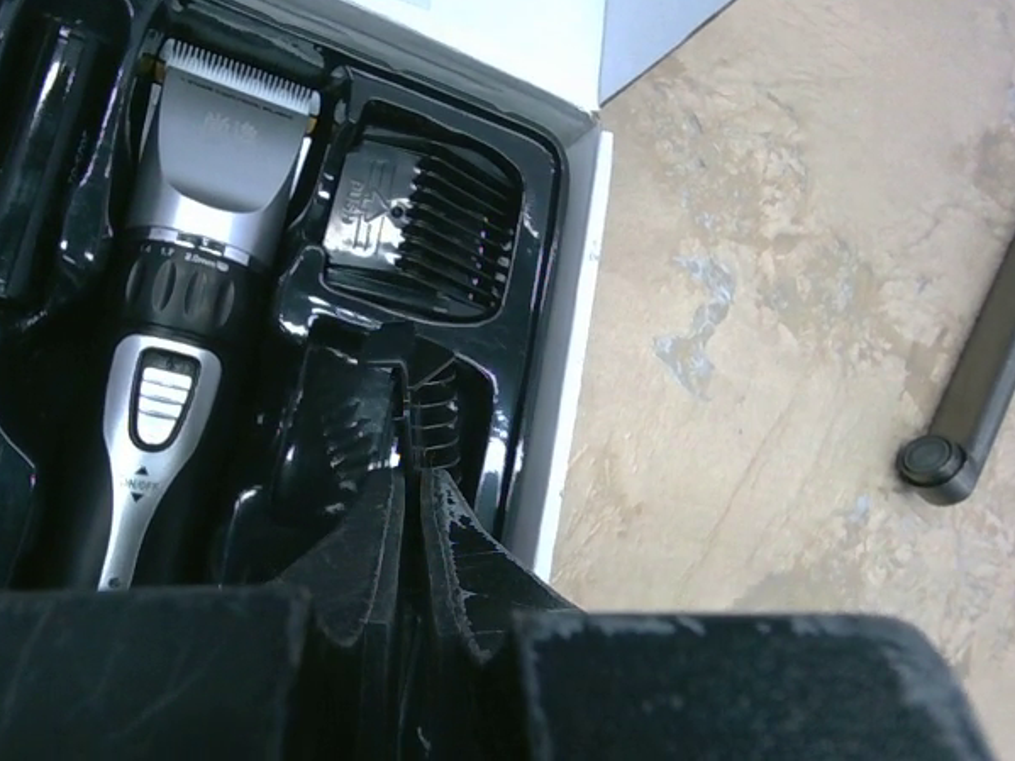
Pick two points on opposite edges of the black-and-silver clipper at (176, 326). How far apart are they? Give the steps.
Actual size ≈ 3.5 cm
Edge pixels: (109, 309), (254, 346)
Size in pixels = √((254 - 109)² + (346 - 309)²) = 150 px
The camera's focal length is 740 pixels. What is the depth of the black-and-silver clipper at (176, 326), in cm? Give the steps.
Depth = focal length × actual size / size in pixels = 740 × 3.5 / 150 = 17.3 cm
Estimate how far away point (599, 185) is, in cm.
21.1
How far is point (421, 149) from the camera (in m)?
0.207
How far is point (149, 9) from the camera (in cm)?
17.9
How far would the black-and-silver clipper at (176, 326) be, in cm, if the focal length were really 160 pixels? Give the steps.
Depth = focal length × actual size / size in pixels = 160 × 3.5 / 150 = 3.7 cm
